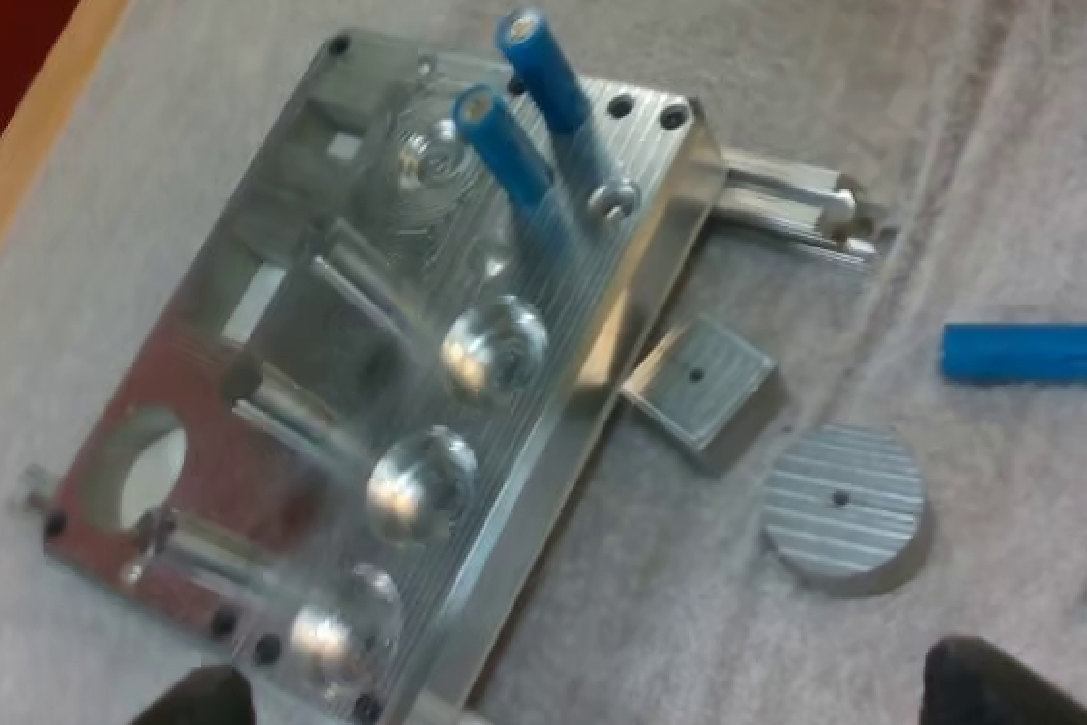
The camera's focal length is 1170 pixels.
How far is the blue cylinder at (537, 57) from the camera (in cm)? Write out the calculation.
Real size ≈ 4.9 cm
Opposite edges: (509, 13), (580, 126)
Size in pixels = sqrt((580 - 509)^2 + (126 - 13)^2) = 133 px
Depth = focal length * real size / size in pixels = 1170 * 4.9 / 133 = 43.1 cm
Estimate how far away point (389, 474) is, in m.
0.403
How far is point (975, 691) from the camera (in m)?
0.088
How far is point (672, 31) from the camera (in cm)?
50.5
